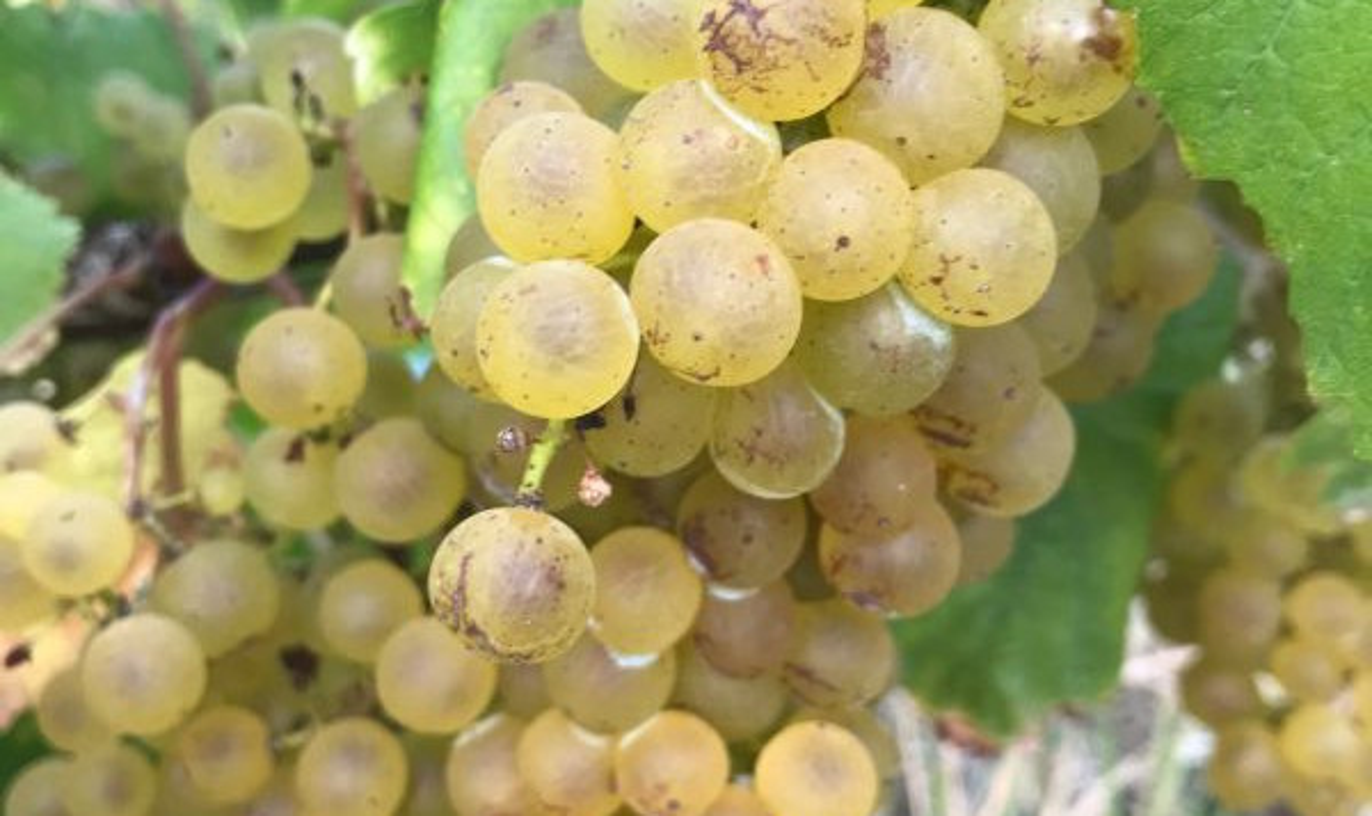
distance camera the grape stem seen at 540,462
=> 196 mm
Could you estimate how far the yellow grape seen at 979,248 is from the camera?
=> 200 mm
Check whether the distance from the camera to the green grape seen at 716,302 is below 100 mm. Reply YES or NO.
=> NO
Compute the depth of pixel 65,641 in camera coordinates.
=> 264 mm
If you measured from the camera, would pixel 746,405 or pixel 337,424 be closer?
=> pixel 746,405
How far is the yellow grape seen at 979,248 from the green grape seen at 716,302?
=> 24 mm
